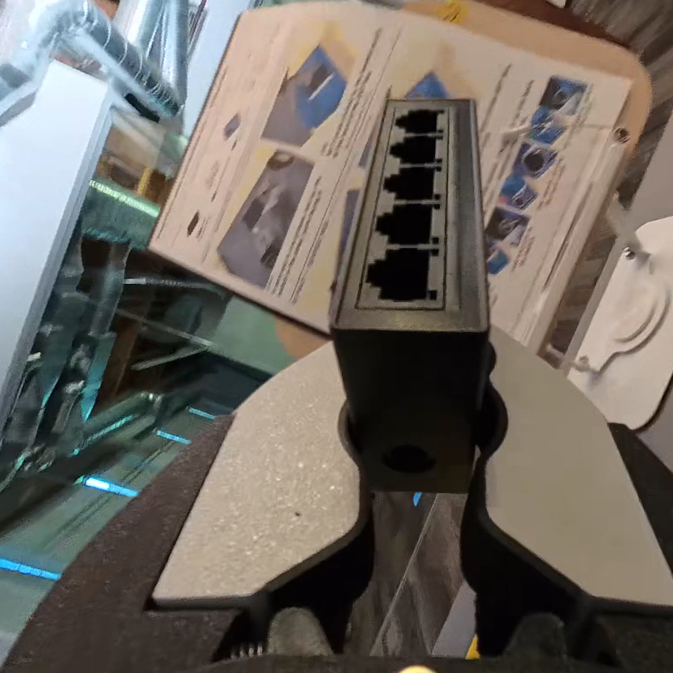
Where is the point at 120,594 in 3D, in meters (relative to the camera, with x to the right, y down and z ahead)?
(-0.027, 0.034, 0.066)

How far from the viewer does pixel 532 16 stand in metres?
2.572

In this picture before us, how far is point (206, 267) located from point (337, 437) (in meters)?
0.443

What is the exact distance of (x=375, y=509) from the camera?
449.4 centimetres

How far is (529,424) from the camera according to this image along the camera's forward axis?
8.6 centimetres

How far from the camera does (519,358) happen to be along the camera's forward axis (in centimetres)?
10.6

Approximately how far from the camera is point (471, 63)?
40.1 cm

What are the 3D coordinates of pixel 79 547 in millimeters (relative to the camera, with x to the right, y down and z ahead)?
(-2101, 1815, 4409)

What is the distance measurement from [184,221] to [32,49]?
2.520 m

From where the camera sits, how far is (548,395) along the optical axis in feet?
0.306

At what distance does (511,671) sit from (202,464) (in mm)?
59

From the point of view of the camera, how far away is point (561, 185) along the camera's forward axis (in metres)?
0.365

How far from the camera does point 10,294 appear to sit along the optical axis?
9.042 ft

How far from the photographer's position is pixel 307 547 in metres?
0.069

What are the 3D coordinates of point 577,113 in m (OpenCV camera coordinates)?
(0.197, -0.180, 0.366)
